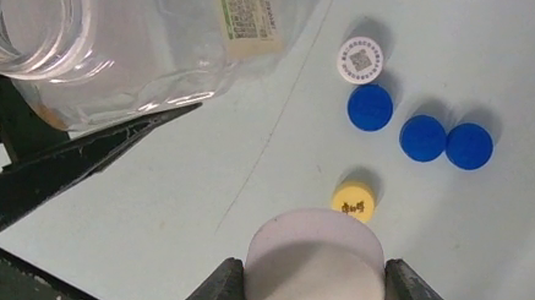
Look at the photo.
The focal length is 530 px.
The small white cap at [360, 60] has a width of 2.9 cm.
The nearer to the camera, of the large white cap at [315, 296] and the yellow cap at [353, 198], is the large white cap.
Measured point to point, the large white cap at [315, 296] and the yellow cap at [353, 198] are 22.1 cm apart.
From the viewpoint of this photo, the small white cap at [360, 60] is 33.2 cm away.
